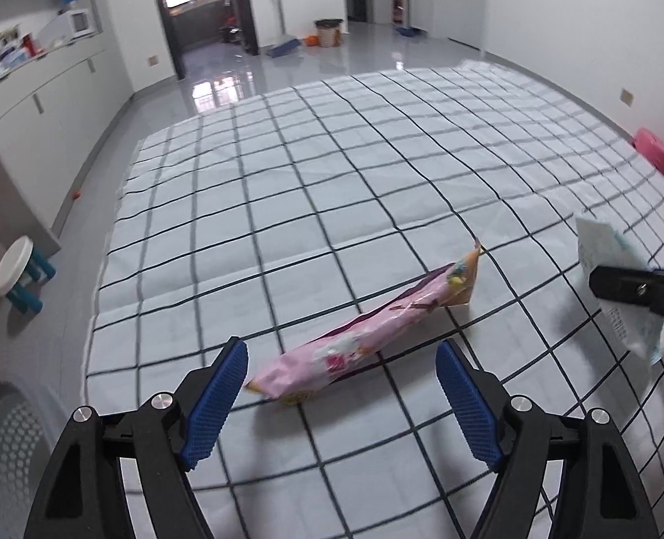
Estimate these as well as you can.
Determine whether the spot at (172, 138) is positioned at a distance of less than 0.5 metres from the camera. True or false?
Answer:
True
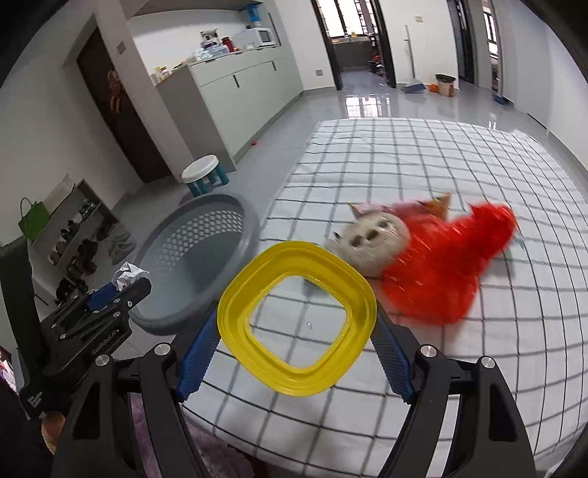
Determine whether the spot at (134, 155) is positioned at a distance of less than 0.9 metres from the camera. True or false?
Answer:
False
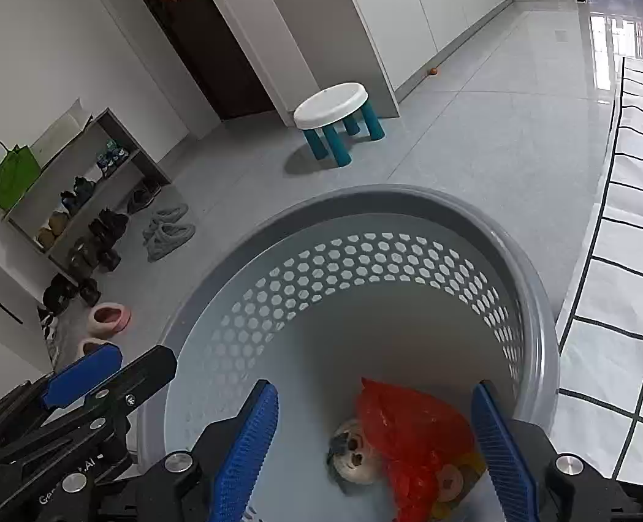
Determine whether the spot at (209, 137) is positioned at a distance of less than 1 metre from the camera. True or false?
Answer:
False
